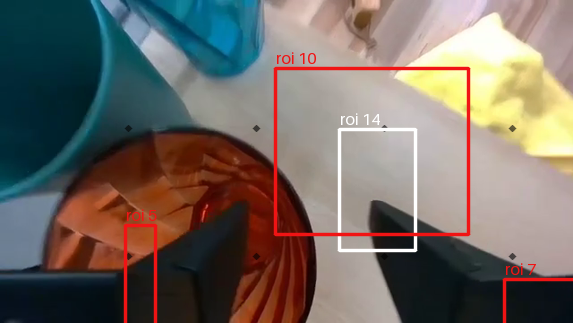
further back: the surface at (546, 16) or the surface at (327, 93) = The surface at (546, 16)
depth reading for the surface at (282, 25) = 21.8 cm
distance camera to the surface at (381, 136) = 20.7 cm
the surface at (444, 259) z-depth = 6.3 cm
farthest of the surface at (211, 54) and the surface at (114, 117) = The surface at (211, 54)
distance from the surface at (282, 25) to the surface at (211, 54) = 7.0 cm
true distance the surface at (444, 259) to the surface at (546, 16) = 46.1 cm
